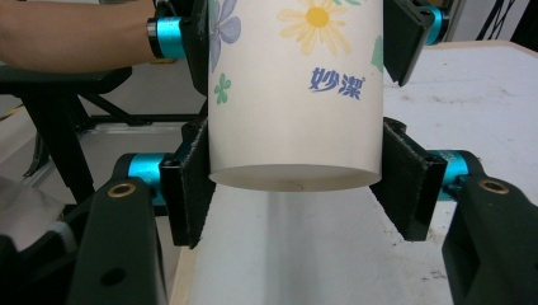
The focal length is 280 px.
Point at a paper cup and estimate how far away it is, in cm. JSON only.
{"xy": [296, 50], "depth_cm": 7.7}
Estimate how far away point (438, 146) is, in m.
0.284
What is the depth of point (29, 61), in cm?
31.9
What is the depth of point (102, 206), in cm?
6.6
